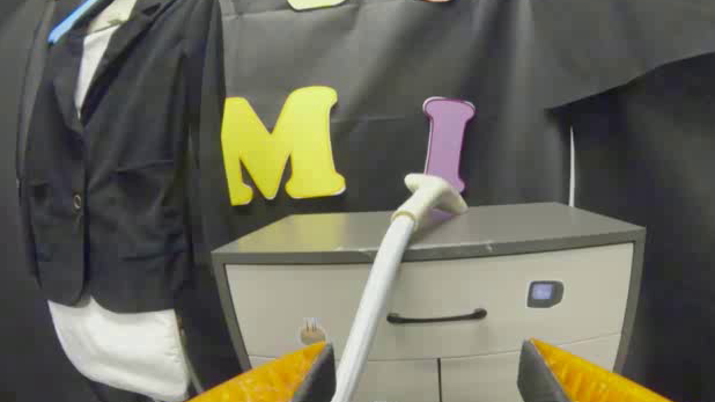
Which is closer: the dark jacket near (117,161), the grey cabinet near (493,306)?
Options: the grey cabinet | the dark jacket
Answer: the grey cabinet
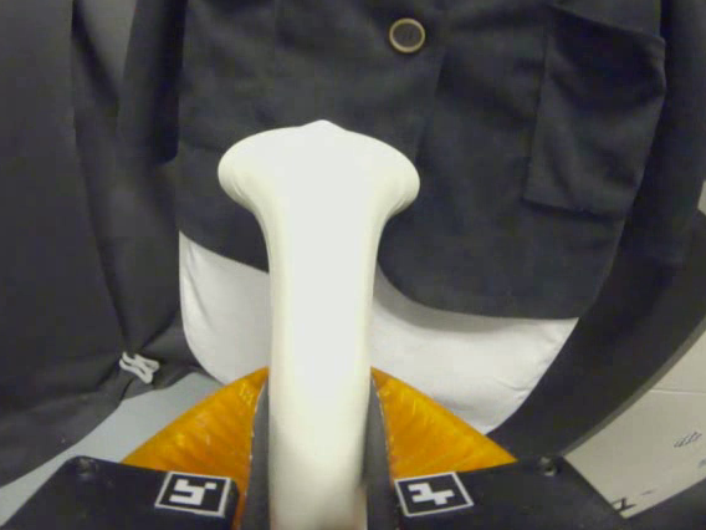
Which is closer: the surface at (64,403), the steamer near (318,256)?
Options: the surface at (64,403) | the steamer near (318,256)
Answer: the steamer near (318,256)
